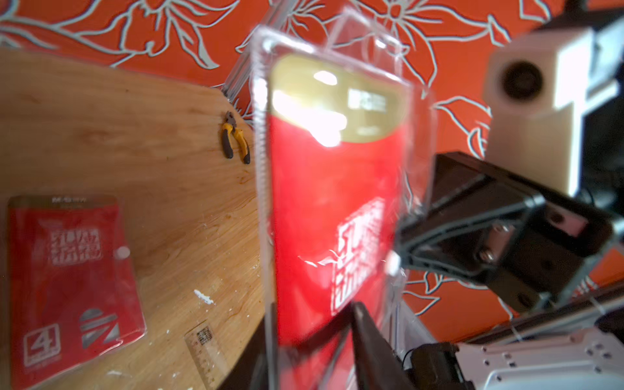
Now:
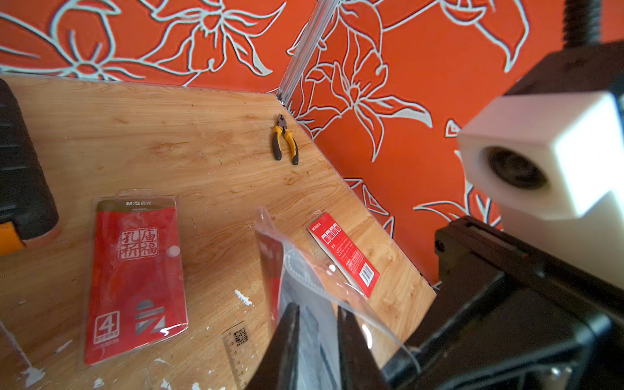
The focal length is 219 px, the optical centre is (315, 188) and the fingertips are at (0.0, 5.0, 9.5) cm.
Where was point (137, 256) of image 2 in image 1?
[76, 261]
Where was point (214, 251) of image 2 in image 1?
[168, 252]
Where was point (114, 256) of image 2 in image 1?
[41, 263]
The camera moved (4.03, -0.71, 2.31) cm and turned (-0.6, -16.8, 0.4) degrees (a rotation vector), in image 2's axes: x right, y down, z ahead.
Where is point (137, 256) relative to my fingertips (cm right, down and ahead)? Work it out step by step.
In image 1: (76, 261)
Lens distortion: small
With the camera's turn undone = (76, 261) rotated by (0.6, 16.8, -0.4) degrees = (186, 244)
Shift in x = 186 - 137 = 49 px
Pixels from centre = 186 - 315 = -129 px
Depth = (focal length × move right - pixels from centre × move ahead) / shift = (219 × 4.03 - (-129) × 2.31) / 49 = (882.57 - (-297.99)) / 49 = 1180.56 / 49 = 24.1 cm
Right of the camera ≈ -19.6 cm
Down from the camera ≈ 7.0 cm
Offset = (right, down, depth) - fingertips = (-19.6, 7.0, 24.1) - (0.0, 5.0, 9.5) = (-19.6, 2.0, 14.6) cm
Would the fingertips close on that exact spot? no
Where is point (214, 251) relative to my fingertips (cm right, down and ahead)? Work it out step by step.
In image 1: (168, 252)
Lens distortion: small
With the camera's turn undone = (168, 252) rotated by (0.6, 16.8, -0.4) degrees = (248, 242)
Shift in x = 248 - 214 = 34 px
Pixels from centre = 248 - 315 = -67 px
Depth = (focal length × move right - pixels from centre × move ahead) / shift = (219 × 4.03 - (-67) × 2.31) / 34 = (882.57 - (-154.77)) / 34 = 1037.34 / 34 = 30.5 cm
Right of the camera ≈ -14.1 cm
Down from the camera ≈ 8.2 cm
Offset = (right, down, depth) - fingertips = (-14.1, 8.2, 30.5) - (0.0, 5.0, 9.5) = (-14.1, 3.2, 21.0) cm
Would the fingertips close on that exact spot? no
